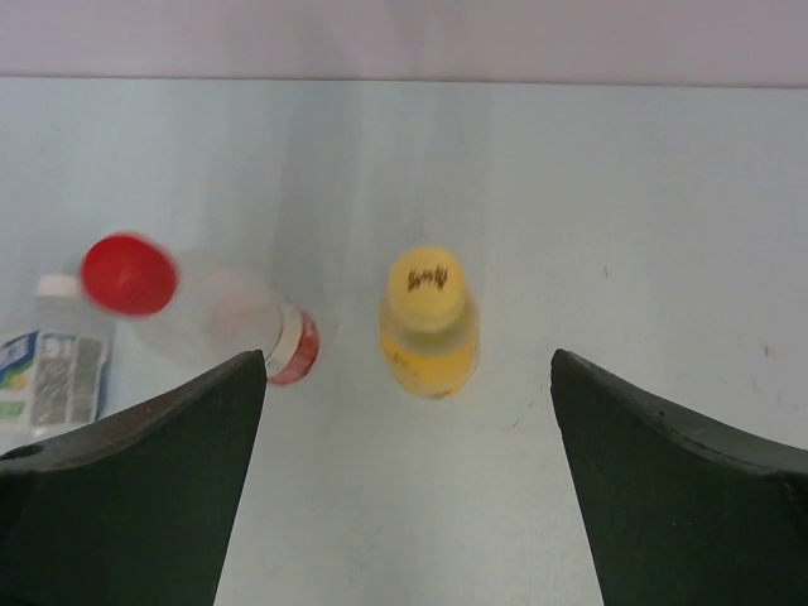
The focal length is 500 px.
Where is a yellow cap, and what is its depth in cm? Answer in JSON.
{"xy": [424, 283], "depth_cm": 18.7}
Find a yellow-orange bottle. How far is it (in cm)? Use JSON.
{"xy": [427, 309], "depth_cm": 18.7}
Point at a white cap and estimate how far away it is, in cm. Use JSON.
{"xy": [54, 284], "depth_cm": 38.5}
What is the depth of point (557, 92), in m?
0.451
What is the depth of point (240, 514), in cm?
38.0
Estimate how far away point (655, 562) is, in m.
0.086
